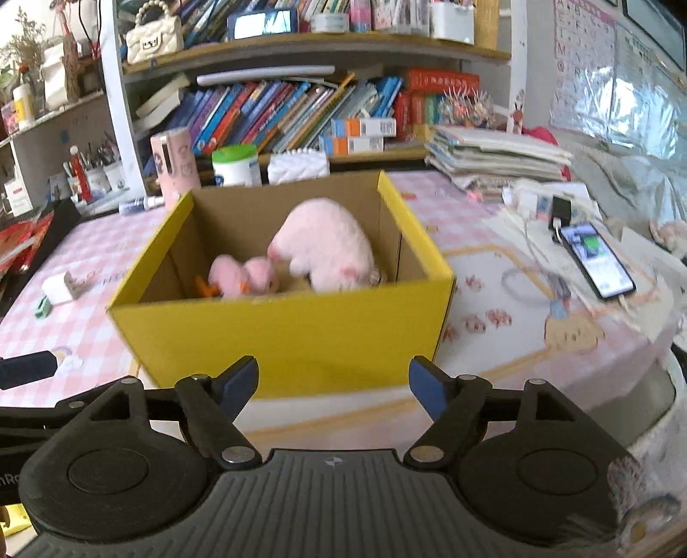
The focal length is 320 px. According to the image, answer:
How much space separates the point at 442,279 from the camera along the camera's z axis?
0.200m

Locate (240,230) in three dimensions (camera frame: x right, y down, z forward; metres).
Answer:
(-0.116, -0.070, 0.395)

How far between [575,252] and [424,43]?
54.9 centimetres

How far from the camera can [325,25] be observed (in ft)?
1.652

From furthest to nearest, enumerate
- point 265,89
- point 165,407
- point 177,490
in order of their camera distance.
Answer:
point 265,89
point 165,407
point 177,490

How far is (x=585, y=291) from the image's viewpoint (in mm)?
350

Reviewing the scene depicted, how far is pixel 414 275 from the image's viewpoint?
0.909ft

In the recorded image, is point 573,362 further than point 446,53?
No

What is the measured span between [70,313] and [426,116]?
93.1 cm

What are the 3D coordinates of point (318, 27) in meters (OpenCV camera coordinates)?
(-0.027, -0.539, 0.511)

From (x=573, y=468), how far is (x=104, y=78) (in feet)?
2.738

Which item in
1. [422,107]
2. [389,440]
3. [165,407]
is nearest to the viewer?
[165,407]

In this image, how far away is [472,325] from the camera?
32.9 centimetres

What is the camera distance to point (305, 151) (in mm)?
710

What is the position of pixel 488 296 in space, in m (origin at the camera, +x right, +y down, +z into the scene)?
(0.195, 0.013, 0.365)

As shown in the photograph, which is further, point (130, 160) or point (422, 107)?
point (422, 107)

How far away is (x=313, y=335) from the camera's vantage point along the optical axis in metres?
0.218

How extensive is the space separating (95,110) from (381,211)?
0.990 meters

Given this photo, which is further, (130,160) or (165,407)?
(130,160)

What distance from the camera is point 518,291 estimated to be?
369 millimetres

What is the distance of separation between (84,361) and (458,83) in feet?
3.244

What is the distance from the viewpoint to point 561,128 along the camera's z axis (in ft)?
3.262

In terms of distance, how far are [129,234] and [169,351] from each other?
454 millimetres
